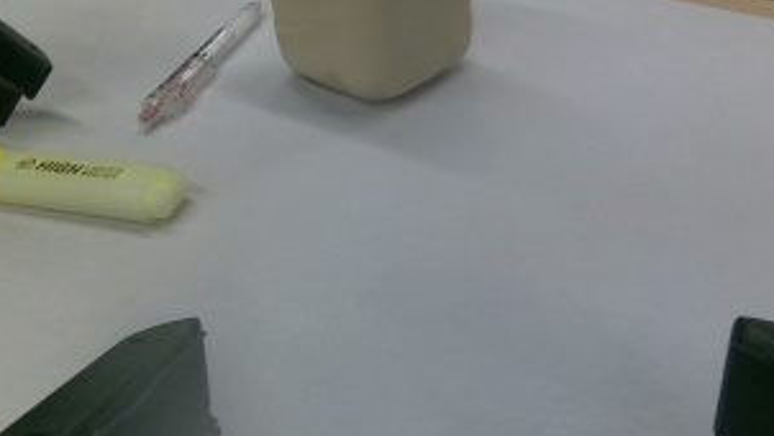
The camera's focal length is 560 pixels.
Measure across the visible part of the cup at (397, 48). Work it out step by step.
True size ≈ 9.2 cm
Opposite edges: (280, 48), (467, 48)
Size in pixels = 467 − 280 = 187 px
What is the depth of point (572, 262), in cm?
18.9
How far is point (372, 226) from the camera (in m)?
0.205
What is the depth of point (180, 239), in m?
0.202
